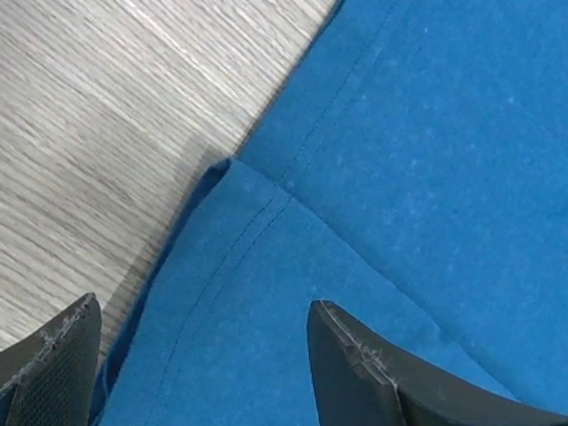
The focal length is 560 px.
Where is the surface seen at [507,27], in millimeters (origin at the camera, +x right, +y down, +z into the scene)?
(97, -81, 259)

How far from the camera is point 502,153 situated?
0.866 feet

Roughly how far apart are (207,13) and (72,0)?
0.149 feet

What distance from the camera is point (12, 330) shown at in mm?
172

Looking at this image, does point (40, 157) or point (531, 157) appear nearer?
point (40, 157)

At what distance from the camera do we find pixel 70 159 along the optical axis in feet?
0.579

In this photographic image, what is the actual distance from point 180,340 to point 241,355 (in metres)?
0.027

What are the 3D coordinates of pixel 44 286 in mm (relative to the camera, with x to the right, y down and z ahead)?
(-79, 24, 176)

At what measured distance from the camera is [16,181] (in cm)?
16.9

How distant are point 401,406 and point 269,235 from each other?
132 millimetres

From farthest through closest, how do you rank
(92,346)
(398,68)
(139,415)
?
(398,68)
(139,415)
(92,346)

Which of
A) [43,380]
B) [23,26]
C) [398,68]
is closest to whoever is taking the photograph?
[43,380]

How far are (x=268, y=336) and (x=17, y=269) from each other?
96 millimetres

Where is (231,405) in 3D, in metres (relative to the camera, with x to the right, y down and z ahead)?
(-0.020, 0.075, 0.211)

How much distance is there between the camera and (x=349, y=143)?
22.6 cm

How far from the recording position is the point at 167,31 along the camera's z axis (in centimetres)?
18.8

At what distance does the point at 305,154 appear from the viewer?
0.217 meters

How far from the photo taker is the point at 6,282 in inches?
6.68

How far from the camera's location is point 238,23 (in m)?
0.200

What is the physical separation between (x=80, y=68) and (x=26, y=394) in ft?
0.402

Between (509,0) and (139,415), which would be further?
(509,0)

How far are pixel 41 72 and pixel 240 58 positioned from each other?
69 mm

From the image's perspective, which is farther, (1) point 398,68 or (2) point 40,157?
(1) point 398,68
